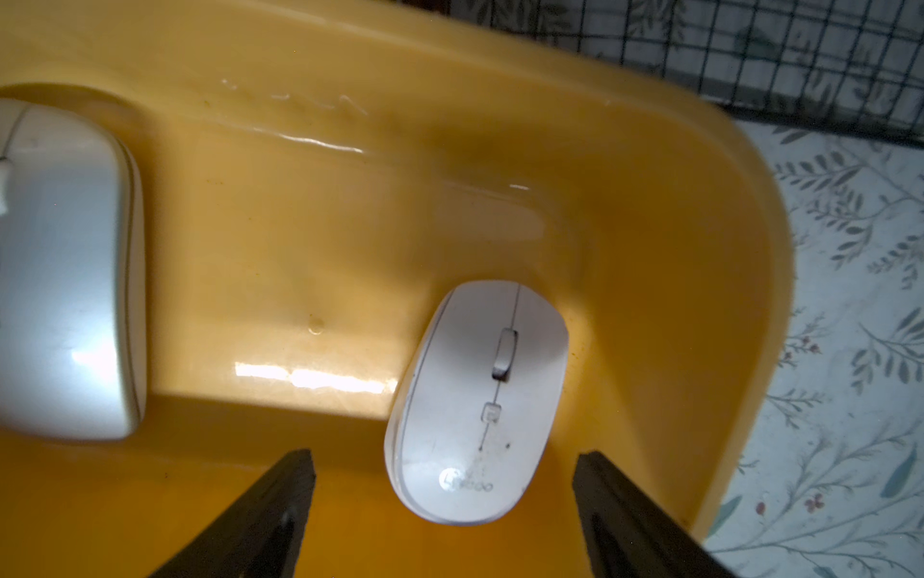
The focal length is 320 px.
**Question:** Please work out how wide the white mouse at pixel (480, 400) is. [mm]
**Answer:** 58

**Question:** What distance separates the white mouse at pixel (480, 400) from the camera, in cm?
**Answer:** 12.3

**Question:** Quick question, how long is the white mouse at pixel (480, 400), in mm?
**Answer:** 93

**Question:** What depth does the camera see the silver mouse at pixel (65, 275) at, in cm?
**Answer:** 9.5

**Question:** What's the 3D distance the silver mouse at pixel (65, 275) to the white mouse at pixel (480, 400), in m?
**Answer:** 0.134

